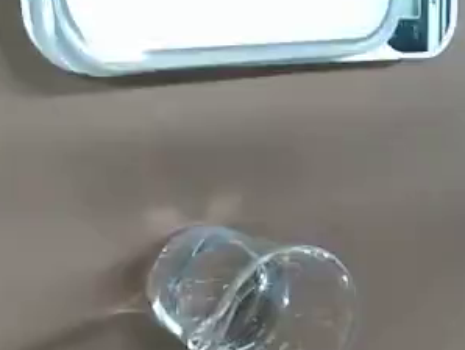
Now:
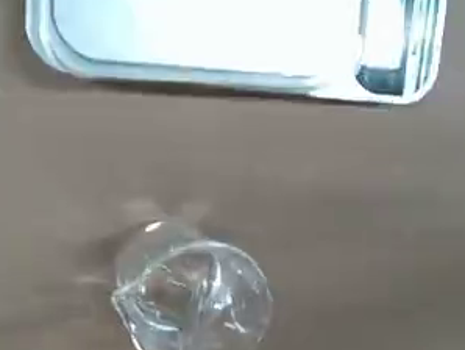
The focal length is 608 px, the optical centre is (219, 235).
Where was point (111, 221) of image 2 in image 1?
[140, 238]
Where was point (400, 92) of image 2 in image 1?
[425, 47]
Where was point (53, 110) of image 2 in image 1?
[57, 120]
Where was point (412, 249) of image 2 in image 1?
[446, 211]
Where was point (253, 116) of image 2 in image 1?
[275, 95]
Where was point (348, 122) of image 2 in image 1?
[370, 87]
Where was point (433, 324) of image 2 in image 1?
out of view
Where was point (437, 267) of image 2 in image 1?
out of view
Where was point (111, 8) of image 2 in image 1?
out of view
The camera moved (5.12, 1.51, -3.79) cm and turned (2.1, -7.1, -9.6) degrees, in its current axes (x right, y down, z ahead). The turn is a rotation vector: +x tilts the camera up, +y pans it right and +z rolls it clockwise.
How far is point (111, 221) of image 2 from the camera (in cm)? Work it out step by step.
Same point in image 1: (140, 238)
Lens distortion: small
With the camera's turn undone = (140, 238) rotated by (-2.1, 7.1, 9.6) degrees = (214, 253)
Parallax in x = 214 - 111 = 103 px
Pixels from centre = 214 - 219 = -5 px
Depth = (focal length × move right - pixels from centre × move ahead) / parallax = (608 × 5.12 - (-5) × (-3.79)) / 103 = (3112.96 - 18.95) / 103 = 3094.01 / 103 = 30.0 cm
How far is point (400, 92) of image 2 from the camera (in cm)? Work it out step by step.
Same point in image 1: (425, 47)
Lens distortion: small
With the camera's turn undone = (425, 47) rotated by (-2.1, 7.1, 9.6) degrees = (539, 106)
Parallax in x = 539 - 400 = 139 px
Pixels from centre = 539 - 219 = 320 px
Depth = (focal length × move right - pixels from centre × move ahead) / parallax = (608 × 5.12 - 320 × (-3.79)) / 139 = (3112.96 - (-1212.8)) / 139 = 4325.76 / 139 = 31.1 cm
